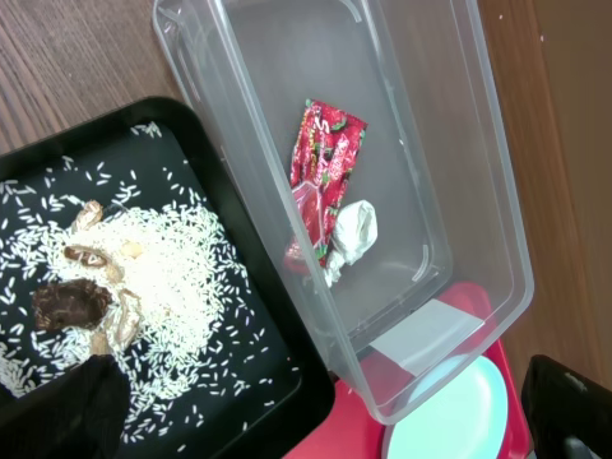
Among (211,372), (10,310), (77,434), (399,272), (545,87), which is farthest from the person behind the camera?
(545,87)

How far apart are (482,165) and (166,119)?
24.0 cm

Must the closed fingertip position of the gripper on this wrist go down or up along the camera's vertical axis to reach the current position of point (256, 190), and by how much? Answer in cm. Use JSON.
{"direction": "up", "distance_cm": 5.9}

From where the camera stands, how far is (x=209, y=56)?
9.40 inches

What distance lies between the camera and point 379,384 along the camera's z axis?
11.90 inches

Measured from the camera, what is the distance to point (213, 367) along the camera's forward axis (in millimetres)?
322

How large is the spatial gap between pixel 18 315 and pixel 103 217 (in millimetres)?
77

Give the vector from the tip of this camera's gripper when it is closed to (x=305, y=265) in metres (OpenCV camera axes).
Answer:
(-0.004, -0.013, 0.143)

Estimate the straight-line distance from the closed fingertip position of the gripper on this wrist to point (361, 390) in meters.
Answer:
0.190

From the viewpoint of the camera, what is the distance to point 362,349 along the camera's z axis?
14.34 inches

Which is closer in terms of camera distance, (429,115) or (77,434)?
(77,434)

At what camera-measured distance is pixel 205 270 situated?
0.311 metres

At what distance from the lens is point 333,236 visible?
0.333 metres

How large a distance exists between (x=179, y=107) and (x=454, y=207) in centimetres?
25.2

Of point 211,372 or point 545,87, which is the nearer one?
point 211,372

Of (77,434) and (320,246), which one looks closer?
(77,434)

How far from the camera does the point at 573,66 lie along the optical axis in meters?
0.460

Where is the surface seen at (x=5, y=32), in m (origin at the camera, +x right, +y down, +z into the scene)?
(-0.174, -0.115, 0.248)

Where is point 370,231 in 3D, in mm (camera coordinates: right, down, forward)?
(53, 2, 337)

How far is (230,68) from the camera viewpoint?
0.688 feet

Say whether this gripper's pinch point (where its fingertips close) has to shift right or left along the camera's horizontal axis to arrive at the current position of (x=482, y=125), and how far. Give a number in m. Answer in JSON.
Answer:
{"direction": "right", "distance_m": 0.132}

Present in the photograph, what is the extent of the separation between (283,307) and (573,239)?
1.475 feet

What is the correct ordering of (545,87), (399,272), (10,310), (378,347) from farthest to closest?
(545,87) > (399,272) > (378,347) > (10,310)

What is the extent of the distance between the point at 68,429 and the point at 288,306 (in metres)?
0.242

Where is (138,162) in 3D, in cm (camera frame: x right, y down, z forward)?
(-11.2, -4.5, 28.4)

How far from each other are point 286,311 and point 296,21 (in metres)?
0.230

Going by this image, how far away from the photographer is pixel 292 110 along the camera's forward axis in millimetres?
333
